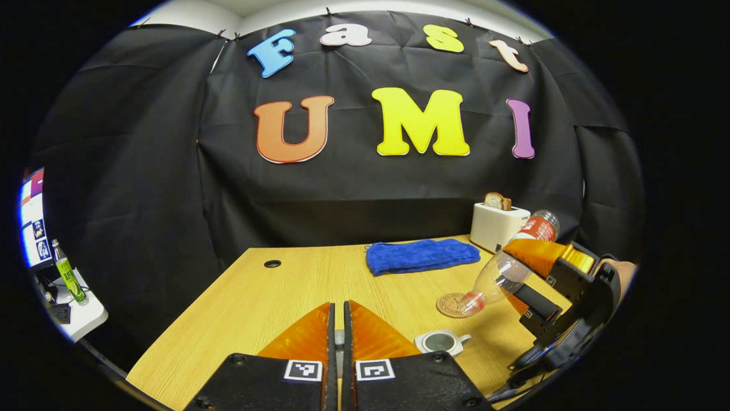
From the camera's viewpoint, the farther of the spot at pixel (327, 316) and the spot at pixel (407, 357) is the spot at pixel (327, 316).
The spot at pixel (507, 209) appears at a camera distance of 578 mm.
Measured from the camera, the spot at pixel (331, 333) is 93 mm away.
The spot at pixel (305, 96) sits 676 mm from the camera.
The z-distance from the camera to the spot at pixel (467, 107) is 662 mm.
